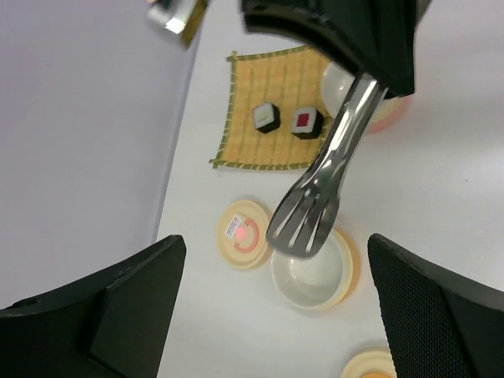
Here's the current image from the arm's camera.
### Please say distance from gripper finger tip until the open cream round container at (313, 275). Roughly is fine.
345 mm

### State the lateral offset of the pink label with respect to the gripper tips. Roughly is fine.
Left: 51 mm

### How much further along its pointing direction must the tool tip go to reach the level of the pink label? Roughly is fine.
227 mm

